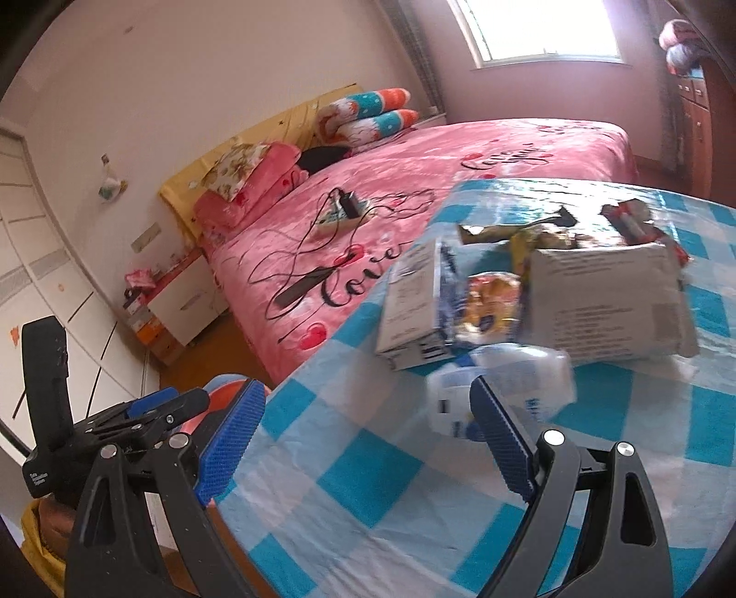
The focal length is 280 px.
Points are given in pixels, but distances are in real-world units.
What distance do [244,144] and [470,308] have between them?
175.0 centimetres

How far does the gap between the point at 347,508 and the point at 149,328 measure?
6.552ft

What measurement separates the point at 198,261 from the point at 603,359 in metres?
1.91

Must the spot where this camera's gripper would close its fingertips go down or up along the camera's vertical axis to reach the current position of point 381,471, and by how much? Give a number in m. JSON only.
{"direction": "down", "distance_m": 0.074}

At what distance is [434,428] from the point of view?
15.8 centimetres

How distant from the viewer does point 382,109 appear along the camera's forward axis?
176.2cm

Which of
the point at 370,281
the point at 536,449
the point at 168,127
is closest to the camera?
the point at 536,449

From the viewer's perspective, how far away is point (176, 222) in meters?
1.67

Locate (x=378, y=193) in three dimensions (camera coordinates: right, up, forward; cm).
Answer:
(2.7, 37.5, 91.1)

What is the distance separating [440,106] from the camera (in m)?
2.38

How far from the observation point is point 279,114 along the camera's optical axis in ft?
5.95

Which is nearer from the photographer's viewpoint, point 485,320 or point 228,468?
point 228,468

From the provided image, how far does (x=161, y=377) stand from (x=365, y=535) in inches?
84.00

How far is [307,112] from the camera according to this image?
6.294ft

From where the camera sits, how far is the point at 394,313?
0.741 ft

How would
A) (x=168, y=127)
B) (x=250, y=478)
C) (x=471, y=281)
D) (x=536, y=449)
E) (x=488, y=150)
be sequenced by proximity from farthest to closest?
1. (x=168, y=127)
2. (x=488, y=150)
3. (x=471, y=281)
4. (x=250, y=478)
5. (x=536, y=449)

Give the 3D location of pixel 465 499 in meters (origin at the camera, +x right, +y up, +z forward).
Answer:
(0.055, -0.114, 0.130)

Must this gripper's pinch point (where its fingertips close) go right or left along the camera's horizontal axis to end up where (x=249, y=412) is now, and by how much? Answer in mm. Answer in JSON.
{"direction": "left", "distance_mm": 48}

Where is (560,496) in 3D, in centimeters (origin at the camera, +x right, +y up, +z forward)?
(4.5, -4.6, 4.4)

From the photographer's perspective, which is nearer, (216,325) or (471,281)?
(471,281)

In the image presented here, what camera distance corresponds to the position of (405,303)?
223 mm

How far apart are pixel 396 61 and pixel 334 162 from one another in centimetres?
171.1

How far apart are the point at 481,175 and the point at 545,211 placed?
18.39 inches

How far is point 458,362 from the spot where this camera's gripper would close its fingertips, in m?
0.07

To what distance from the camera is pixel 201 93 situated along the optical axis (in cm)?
139.8

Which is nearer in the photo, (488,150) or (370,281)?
(370,281)

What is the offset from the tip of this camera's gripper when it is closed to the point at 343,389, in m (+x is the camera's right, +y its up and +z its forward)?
(-0.024, -0.035, 0.103)
